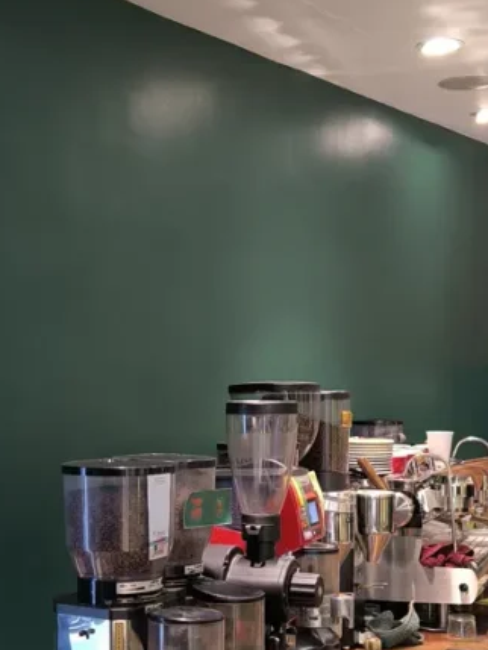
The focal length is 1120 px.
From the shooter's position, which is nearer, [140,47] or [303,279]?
[140,47]

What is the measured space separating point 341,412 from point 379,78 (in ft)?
4.70

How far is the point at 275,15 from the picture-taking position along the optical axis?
336 centimetres

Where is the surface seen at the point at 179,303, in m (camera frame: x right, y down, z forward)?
(-0.19, -0.06, 3.35)

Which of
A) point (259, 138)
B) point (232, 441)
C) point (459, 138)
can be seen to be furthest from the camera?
point (459, 138)

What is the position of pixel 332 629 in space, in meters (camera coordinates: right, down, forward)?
(0.23, 0.78, 2.82)

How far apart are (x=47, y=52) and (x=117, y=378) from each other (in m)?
0.87

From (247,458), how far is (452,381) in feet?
8.88

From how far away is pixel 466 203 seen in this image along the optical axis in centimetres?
536

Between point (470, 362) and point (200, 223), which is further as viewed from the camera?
point (470, 362)

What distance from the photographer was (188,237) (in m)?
3.40

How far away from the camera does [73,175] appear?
2937 mm

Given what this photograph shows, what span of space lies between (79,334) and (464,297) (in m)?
2.82

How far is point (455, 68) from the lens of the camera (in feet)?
13.3

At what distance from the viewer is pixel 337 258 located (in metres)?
4.24

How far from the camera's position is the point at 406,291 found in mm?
4780

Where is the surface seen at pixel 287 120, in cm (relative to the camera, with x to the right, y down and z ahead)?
(15, -71, 395)

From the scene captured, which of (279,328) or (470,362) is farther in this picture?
(470,362)

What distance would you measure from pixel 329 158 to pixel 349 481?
135 centimetres

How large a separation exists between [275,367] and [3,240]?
1382 millimetres

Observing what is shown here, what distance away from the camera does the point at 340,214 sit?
428cm

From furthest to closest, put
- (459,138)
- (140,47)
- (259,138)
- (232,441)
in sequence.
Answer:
(459,138) → (259,138) → (140,47) → (232,441)

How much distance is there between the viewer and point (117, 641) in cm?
191
